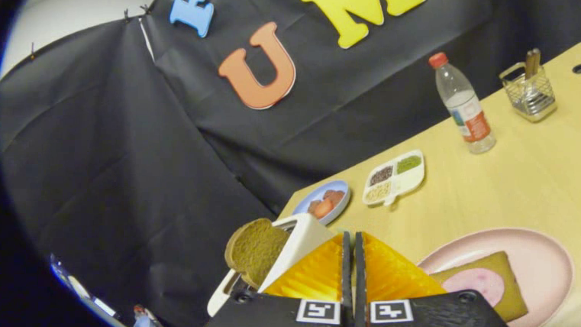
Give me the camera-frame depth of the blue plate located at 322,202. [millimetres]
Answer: 678 millimetres
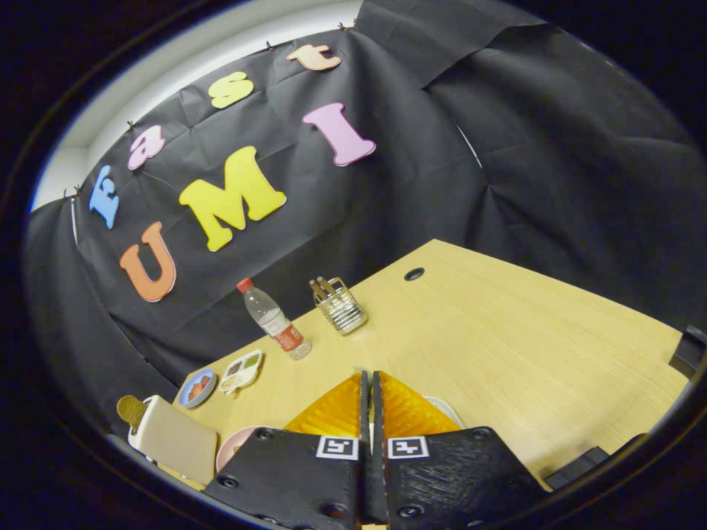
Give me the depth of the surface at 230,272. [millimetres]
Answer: 809 millimetres
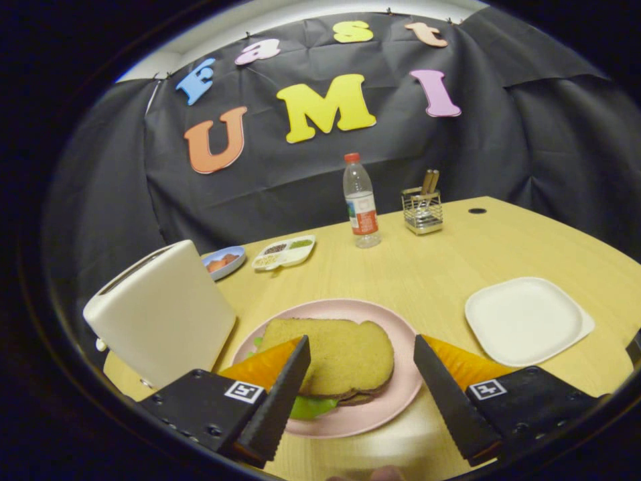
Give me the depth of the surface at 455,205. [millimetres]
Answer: 628 millimetres
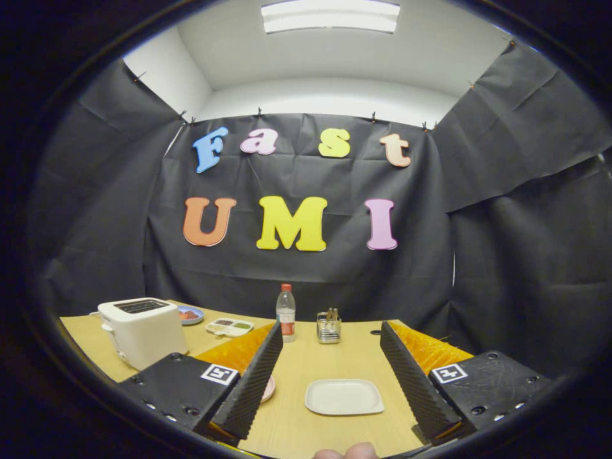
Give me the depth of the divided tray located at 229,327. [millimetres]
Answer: 647 millimetres
